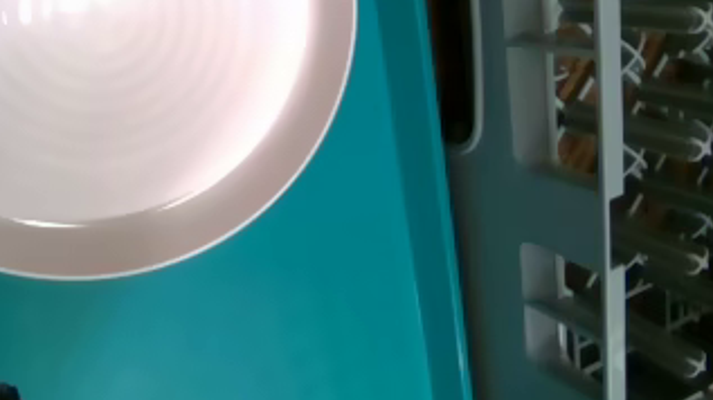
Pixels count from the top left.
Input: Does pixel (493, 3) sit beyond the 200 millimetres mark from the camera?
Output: yes
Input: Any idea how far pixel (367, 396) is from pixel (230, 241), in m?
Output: The segment joining pixel (367, 396) and pixel (230, 241) has a length of 0.112 metres.
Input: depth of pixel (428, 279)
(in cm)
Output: From where the picture was taken, pixel (428, 279) is about 35.2 centimetres away.
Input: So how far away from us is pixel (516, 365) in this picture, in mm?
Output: Looking through the camera, pixel (516, 365) is about 346 millimetres away.
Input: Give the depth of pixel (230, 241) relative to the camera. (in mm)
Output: Pixel (230, 241) has a depth from the camera of 307 millimetres.
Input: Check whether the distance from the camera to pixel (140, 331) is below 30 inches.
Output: yes
